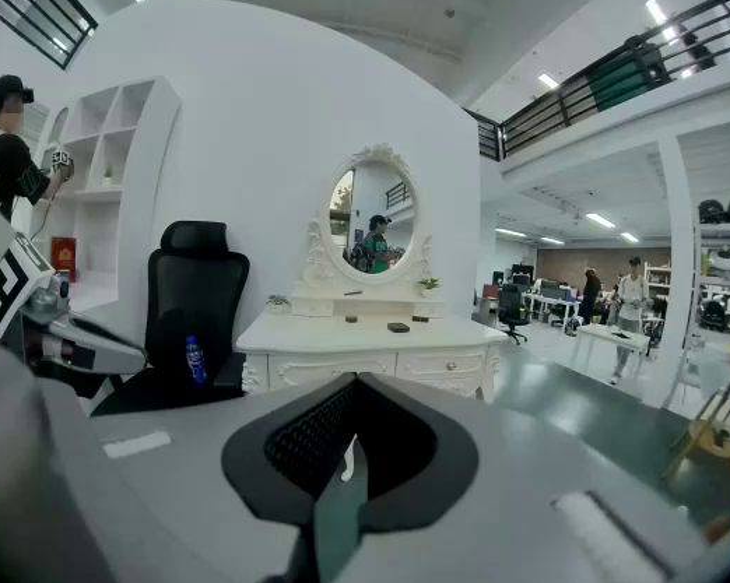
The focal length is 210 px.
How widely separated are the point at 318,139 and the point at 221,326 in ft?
3.393

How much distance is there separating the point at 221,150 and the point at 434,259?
50.80 inches

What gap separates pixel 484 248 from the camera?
158.88 inches

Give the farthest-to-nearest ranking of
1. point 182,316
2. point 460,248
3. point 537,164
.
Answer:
point 537,164
point 460,248
point 182,316

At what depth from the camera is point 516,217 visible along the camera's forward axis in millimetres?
3949

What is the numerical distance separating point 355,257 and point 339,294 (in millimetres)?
229

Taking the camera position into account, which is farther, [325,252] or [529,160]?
[529,160]

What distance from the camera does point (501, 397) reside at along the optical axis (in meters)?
1.794

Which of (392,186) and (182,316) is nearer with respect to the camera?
(182,316)

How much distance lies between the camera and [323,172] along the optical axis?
95.5 centimetres

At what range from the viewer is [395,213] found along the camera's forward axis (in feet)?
3.570

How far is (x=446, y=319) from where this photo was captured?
39.57 inches

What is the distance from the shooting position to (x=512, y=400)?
67.71 inches

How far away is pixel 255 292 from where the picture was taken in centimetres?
100.3

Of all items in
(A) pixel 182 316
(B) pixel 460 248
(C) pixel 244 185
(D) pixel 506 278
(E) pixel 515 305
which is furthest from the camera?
(D) pixel 506 278

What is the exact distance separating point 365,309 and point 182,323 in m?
0.850

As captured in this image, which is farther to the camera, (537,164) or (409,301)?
(537,164)

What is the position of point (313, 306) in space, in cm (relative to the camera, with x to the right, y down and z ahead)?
(-21.3, 6.6, 87.1)

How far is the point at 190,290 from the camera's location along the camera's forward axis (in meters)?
0.809

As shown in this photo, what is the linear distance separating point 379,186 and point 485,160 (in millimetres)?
3225

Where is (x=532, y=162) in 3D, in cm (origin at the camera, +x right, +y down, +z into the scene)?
(242.1, -178.6, 224.2)

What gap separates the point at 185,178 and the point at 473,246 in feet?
5.559

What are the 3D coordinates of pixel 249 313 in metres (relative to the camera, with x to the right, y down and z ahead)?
(-0.591, 0.123, 1.009)
